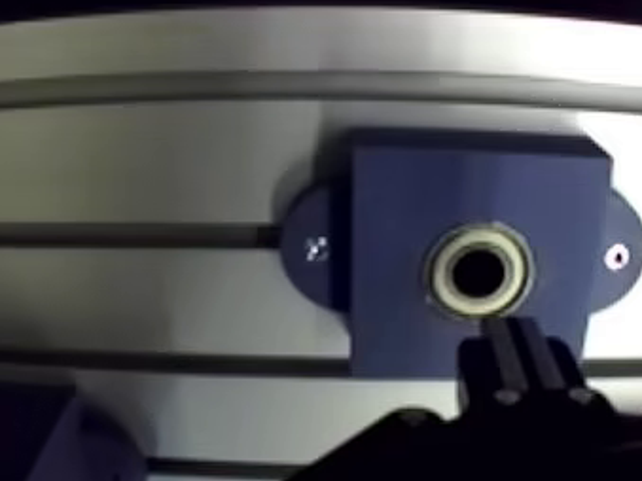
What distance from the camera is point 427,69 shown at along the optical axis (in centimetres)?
21.2

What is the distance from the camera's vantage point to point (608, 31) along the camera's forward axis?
0.203m

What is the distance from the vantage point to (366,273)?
0.212 meters

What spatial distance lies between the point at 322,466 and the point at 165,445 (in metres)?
0.175

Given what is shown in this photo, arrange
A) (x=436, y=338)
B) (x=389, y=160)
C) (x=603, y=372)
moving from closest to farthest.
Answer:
1. (x=389, y=160)
2. (x=436, y=338)
3. (x=603, y=372)

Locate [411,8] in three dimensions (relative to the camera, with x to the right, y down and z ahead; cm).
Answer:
(2.6, -6.8, 20.5)

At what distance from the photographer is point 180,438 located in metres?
0.272

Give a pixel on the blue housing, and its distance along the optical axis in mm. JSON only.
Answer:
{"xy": [398, 216], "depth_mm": 204}

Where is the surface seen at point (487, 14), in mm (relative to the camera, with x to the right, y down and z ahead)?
(48, -67, 204)

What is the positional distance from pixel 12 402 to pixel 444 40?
201mm

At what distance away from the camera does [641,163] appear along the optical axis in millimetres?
218

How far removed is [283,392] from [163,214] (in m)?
0.079

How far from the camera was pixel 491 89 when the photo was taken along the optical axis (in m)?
0.217

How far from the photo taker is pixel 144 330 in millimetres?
253

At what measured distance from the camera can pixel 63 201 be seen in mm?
235

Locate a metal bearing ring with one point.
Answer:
(480, 273)

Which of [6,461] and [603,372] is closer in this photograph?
[6,461]

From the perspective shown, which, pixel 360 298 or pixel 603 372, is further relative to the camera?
pixel 603 372

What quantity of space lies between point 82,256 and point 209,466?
10.1cm
